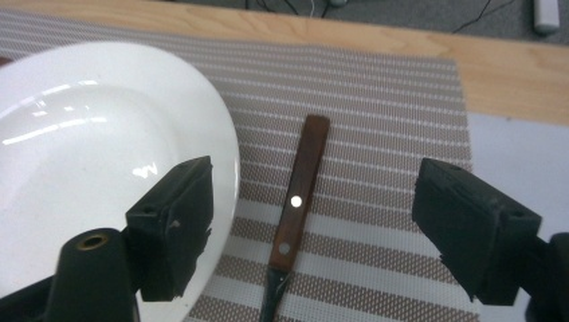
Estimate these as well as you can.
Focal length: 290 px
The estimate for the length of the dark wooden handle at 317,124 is 96 mm.
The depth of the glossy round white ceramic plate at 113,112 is 197 mm.
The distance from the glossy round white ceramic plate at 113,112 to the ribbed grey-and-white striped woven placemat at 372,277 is 193 mm.
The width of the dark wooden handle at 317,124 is 12 mm.
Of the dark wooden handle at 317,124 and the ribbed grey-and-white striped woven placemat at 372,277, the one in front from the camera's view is the ribbed grey-and-white striped woven placemat.
